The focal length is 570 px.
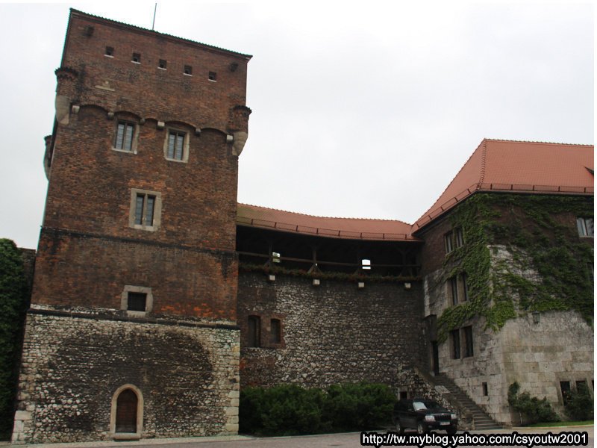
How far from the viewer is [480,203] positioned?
2358cm

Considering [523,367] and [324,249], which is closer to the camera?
[523,367]

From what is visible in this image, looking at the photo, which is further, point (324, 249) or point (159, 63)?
point (324, 249)

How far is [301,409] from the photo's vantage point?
65.8 ft

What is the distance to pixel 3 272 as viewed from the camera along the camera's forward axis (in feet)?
66.2

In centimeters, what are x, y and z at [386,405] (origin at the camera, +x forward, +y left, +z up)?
(2173, -340, -695)

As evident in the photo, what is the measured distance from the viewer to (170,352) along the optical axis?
20.0m

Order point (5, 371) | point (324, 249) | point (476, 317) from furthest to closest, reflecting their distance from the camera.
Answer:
point (324, 249) → point (476, 317) → point (5, 371)

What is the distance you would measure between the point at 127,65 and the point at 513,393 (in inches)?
772

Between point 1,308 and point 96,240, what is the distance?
3.89m

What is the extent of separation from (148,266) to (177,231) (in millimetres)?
1817

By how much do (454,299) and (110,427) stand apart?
48.9ft

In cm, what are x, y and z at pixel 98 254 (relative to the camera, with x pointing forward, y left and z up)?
(2017, 711, -110)

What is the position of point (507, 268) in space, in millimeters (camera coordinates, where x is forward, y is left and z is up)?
(22594, -8325, -1772)

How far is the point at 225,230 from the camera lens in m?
22.7

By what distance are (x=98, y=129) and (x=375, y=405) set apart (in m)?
15.0

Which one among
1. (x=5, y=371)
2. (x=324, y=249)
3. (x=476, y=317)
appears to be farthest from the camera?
(x=324, y=249)

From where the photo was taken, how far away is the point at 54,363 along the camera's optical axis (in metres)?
18.2

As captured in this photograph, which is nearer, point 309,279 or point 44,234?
point 44,234

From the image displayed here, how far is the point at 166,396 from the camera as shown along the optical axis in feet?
64.0

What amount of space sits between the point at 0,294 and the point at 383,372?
1604 centimetres

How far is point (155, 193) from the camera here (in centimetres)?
2192

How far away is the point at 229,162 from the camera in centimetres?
2381
